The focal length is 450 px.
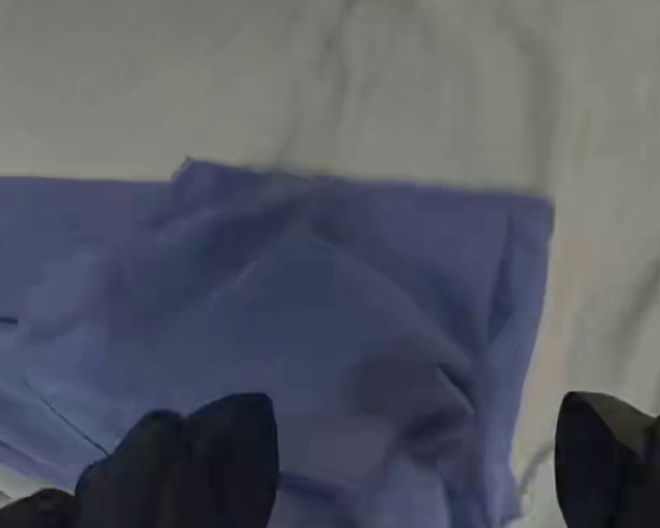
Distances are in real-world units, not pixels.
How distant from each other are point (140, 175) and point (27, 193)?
0.313 ft

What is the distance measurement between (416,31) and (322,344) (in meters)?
0.214

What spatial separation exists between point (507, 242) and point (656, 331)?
91 millimetres

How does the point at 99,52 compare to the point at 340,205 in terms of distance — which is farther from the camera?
the point at 99,52

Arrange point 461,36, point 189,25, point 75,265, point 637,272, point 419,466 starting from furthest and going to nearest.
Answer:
point 189,25 → point 461,36 → point 75,265 → point 637,272 → point 419,466

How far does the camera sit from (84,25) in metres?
0.337

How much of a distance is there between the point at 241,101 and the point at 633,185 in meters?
0.243

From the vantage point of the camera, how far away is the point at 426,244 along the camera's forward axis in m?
0.208

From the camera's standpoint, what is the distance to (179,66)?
291mm

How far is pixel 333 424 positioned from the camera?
0.597ft

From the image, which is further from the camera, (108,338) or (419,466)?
(108,338)

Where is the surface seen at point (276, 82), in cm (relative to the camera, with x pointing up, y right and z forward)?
(11.4, -3.7, 27.1)

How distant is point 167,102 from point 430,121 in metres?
0.172

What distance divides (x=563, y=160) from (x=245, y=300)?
0.185 meters

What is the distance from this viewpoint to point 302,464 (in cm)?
17.9

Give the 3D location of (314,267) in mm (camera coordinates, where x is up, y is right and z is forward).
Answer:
(-2, -7, 208)

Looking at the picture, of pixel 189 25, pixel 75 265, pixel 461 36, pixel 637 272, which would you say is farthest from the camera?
pixel 189 25

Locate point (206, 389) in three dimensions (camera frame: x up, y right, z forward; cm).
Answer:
(-6.1, -6.0, 21.2)

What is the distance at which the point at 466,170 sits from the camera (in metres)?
0.230

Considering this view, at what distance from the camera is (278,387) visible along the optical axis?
7.86 inches

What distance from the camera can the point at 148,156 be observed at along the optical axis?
0.264m

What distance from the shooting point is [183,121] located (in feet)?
0.887

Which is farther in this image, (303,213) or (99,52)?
(99,52)
